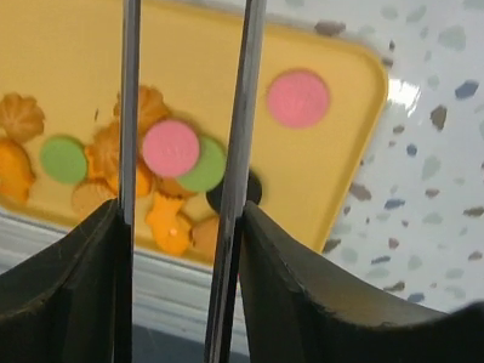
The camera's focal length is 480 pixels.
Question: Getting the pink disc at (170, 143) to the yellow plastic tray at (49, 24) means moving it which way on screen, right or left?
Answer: left

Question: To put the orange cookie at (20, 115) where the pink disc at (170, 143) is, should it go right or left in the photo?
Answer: right

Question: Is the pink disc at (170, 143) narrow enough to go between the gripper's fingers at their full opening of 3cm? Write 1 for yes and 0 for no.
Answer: 0

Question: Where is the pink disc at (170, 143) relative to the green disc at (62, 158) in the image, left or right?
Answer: right

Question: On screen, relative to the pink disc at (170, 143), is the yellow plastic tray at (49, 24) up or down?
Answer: up

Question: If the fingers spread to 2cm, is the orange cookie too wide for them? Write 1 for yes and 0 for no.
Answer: 1

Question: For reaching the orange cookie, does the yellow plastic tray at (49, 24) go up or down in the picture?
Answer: down

